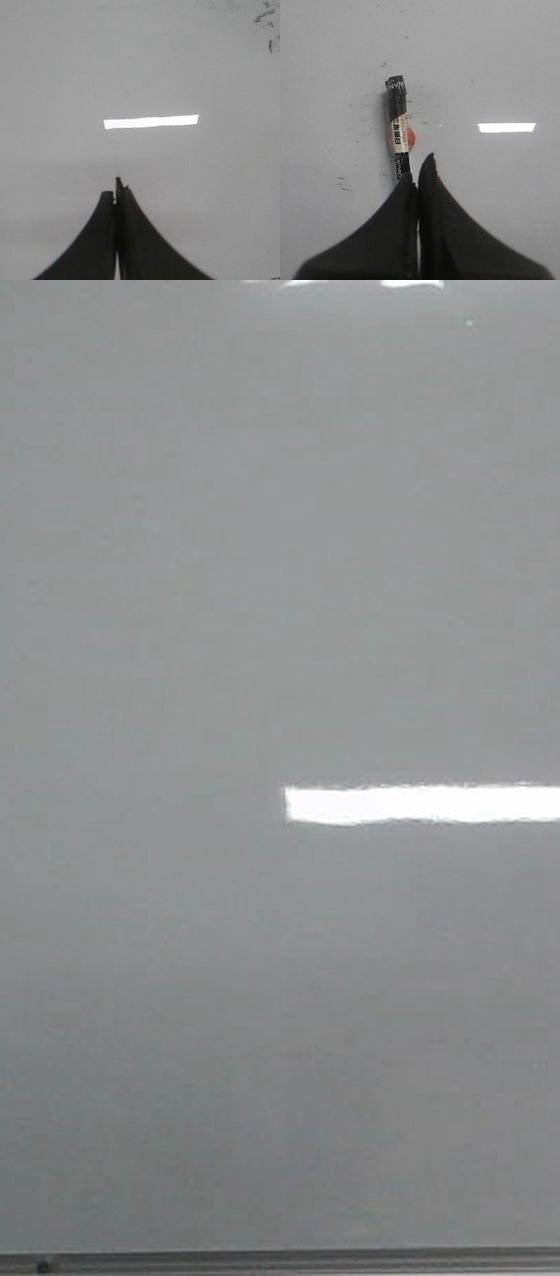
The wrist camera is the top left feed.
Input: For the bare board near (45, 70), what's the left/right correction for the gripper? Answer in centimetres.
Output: 8.2 centimetres to the left
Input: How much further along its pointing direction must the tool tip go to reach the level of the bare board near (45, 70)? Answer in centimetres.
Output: ~23.6 centimetres
